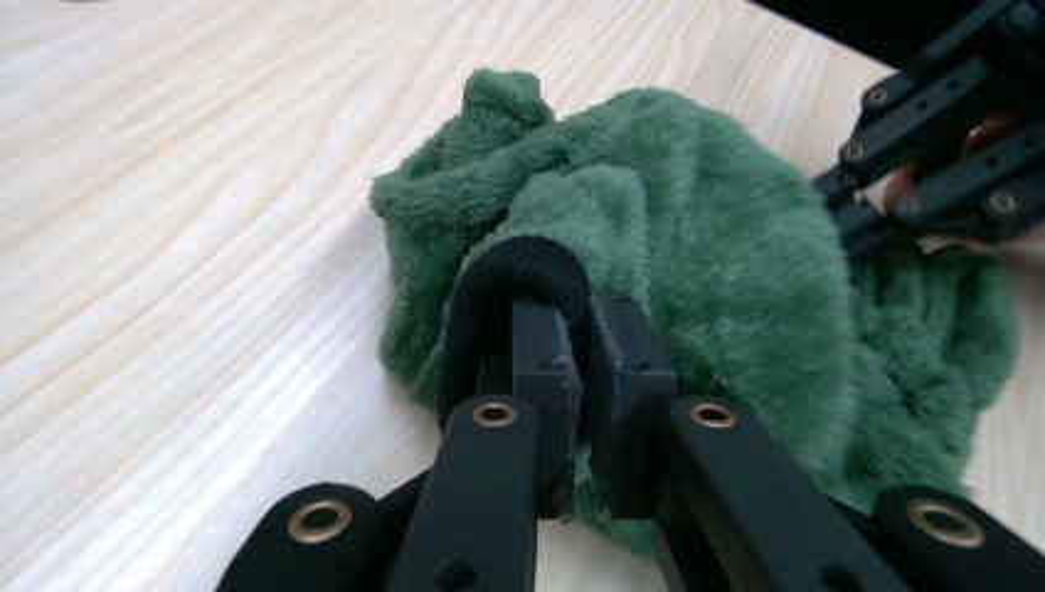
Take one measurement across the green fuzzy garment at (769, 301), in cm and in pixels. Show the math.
Actual span ≈ 22.1 cm
Edge pixels: (373, 205), (1010, 360)
Apparent span = sqrt((1010 - 373)^2 + (360 - 205)^2) = 656 px
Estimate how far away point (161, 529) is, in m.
0.14
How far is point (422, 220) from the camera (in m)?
0.16
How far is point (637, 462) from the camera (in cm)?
8.0
